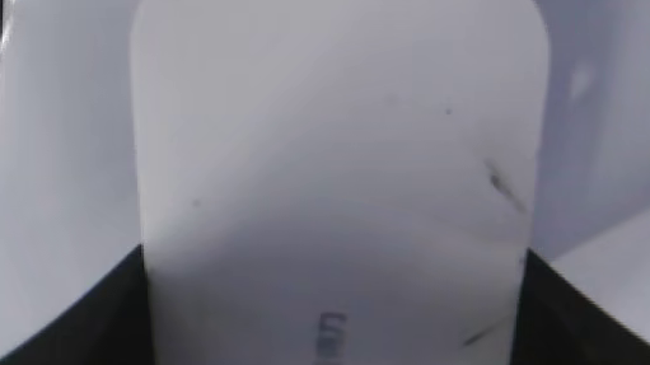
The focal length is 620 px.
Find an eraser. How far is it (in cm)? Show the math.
Pixel: (332, 149)
Endpoints: (140, 214), (532, 214)
Size in the image = 532 − 140 = 392 px
Real size ≈ 6.1 cm
Depth = focal length × real size / size in the image = 620 × 6.1 / 392 = 9.6 cm
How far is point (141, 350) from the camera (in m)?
0.10
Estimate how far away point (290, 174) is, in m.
0.10
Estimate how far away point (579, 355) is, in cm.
8.2
